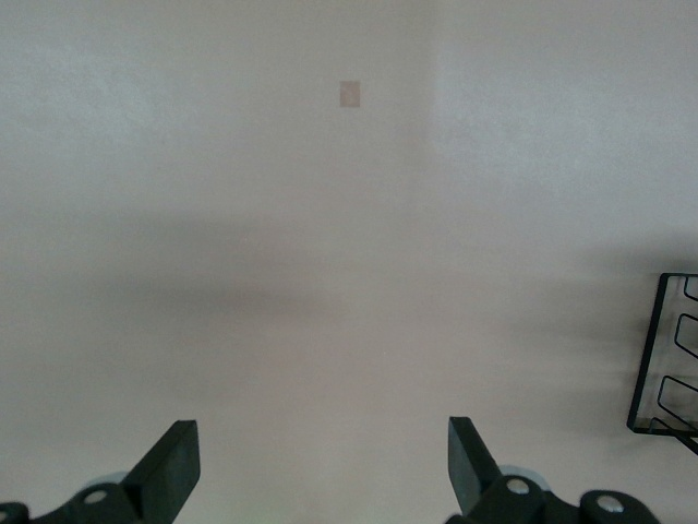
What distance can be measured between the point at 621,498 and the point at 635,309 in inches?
21.71

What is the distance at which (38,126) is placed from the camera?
51.4cm

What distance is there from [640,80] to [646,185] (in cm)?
12.3

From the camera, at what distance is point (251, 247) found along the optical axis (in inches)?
21.35

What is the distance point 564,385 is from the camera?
22.69 inches

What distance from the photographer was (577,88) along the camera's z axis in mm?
493

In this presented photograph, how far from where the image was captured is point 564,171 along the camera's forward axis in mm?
514

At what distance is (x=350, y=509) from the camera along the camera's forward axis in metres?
0.627

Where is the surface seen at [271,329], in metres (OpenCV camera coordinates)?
(-0.109, 0.084, 0.566)

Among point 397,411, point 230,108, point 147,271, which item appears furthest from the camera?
point 397,411

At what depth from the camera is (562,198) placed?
0.521 metres

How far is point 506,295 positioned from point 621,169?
0.205 meters

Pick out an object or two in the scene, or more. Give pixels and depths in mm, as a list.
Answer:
- table (324, 457): 608 mm

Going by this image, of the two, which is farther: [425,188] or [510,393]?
[510,393]

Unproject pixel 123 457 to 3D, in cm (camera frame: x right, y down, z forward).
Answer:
(-33.6, 28.1, 61.5)

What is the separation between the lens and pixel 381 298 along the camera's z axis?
1.818 feet

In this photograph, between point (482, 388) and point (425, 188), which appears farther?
point (482, 388)

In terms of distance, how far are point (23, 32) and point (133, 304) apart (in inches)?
13.51
